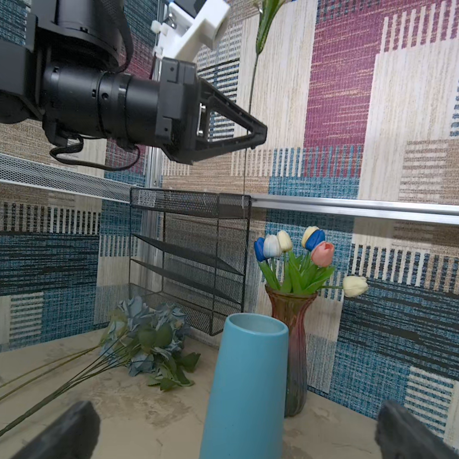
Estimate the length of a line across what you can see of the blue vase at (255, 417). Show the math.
Actual size: about 8.3 cm
Edge pixels: (206, 414), (283, 419)
Size in the image = sqrt((283 - 206)^2 + (419 - 414)^2) = 77 px
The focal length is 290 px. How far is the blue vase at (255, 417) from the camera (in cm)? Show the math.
Depth = focal length * actual size / size in the image = 290 * 8.3 / 77 = 31.3 cm
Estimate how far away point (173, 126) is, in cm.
25.1
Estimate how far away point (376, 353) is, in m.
0.599
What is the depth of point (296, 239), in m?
0.698
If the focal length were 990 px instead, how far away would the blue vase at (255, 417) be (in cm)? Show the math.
Depth = focal length * actual size / size in the image = 990 * 8.3 / 77 = 106.7 cm
